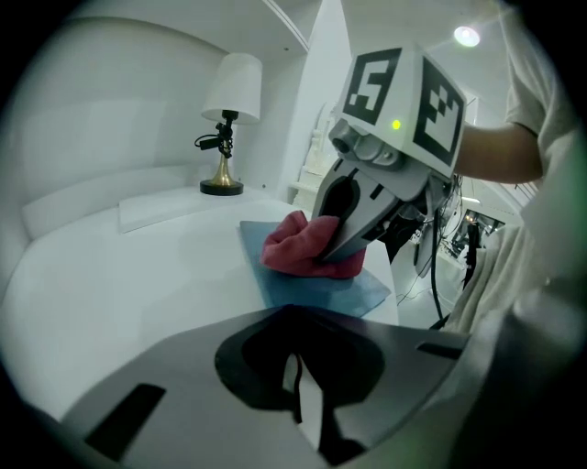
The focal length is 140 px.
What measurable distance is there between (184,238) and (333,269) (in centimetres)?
20.8

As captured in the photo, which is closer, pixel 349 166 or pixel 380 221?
pixel 380 221

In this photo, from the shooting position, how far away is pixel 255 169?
1.482ft

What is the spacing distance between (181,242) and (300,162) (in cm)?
95.1

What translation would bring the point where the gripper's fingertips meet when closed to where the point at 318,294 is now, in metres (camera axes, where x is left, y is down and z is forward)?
(-0.021, 0.006, 0.026)

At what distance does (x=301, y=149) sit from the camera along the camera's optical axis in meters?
0.84

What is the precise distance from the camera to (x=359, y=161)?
10.7 cm

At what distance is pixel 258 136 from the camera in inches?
15.69

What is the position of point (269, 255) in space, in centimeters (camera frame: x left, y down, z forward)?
(1.9, 1.6, 12.1)

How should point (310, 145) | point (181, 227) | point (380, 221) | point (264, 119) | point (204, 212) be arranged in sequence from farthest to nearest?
point (310, 145) > point (264, 119) > point (204, 212) > point (181, 227) > point (380, 221)

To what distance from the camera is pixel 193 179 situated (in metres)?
0.38

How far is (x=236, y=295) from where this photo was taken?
123mm

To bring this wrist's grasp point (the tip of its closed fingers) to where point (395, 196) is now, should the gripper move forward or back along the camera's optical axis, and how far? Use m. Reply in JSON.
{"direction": "back", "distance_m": 0.033}

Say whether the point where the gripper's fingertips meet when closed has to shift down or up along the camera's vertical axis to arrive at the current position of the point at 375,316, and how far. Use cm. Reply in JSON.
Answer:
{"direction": "down", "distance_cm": 3.4}

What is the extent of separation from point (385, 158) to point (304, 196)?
897mm

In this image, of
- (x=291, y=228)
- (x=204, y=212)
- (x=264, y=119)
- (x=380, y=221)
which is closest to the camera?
(x=380, y=221)

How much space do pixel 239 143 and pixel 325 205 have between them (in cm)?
49.2

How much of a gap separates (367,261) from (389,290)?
0.07 m

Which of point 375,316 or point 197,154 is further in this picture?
point 197,154

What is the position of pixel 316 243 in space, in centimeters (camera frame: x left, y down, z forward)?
(-2.3, 0.5, 11.8)

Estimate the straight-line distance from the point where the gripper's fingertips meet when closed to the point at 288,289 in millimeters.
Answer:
27

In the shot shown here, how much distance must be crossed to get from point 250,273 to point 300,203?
880 mm

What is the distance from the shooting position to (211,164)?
425 mm

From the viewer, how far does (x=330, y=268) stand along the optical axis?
0.464ft

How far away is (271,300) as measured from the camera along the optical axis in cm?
12.0

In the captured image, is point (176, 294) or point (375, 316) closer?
point (176, 294)

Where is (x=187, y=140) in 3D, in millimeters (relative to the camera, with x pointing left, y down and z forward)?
(324, -306, 319)
